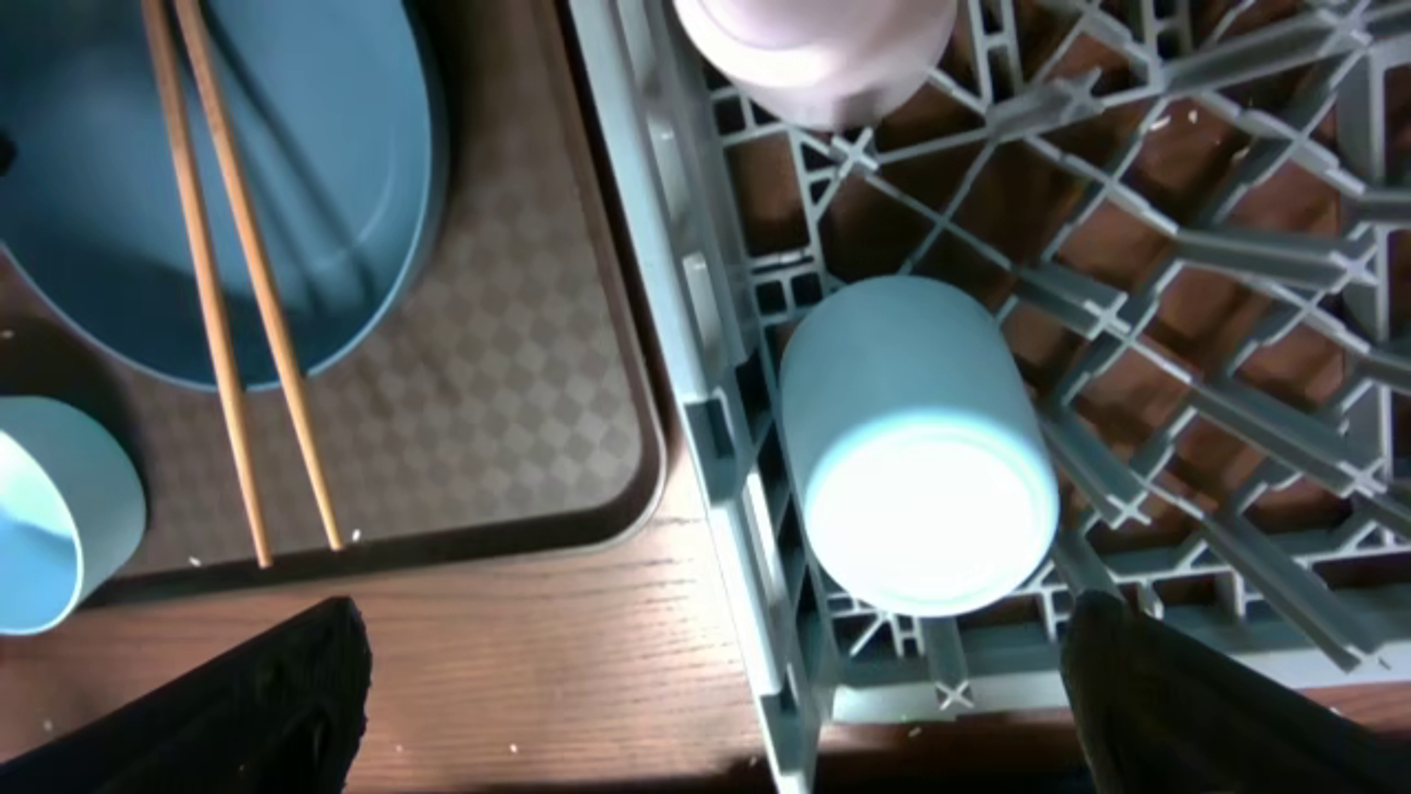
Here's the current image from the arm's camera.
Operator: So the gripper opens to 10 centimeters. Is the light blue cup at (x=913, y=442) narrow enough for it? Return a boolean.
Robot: True
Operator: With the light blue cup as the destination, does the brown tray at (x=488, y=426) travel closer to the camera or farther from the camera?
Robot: Closer
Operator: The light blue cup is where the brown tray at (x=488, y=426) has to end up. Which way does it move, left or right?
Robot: Right
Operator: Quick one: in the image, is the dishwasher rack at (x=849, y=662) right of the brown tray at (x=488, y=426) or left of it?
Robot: Right
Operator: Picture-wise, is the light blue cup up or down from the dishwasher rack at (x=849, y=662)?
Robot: Up
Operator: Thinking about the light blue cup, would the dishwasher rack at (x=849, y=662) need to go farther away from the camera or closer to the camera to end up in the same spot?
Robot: Closer
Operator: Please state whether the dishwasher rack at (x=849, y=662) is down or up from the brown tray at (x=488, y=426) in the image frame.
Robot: Down
